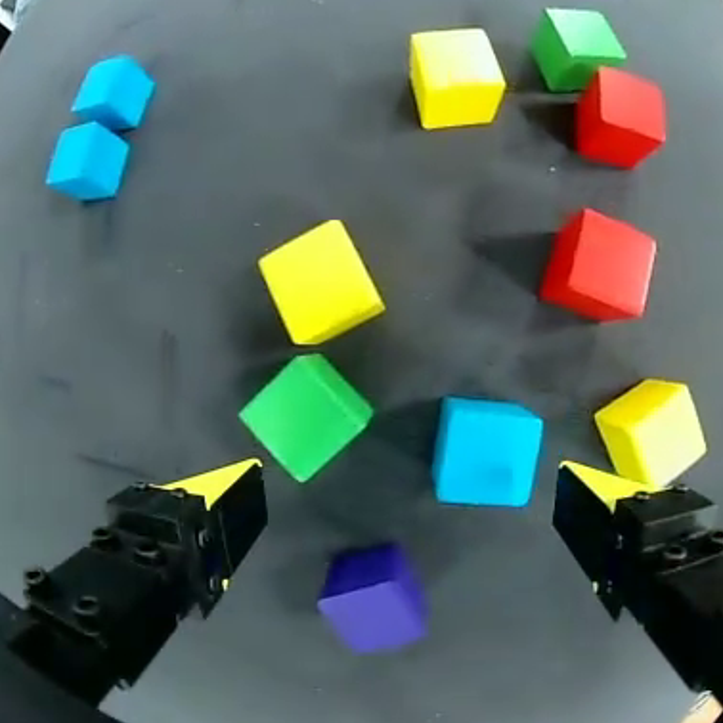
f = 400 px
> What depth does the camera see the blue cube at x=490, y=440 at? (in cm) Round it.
12 centimeters
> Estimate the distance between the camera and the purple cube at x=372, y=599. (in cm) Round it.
11 centimeters
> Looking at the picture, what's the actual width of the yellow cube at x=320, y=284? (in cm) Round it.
3 centimeters
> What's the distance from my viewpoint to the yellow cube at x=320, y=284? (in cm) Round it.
12 centimeters
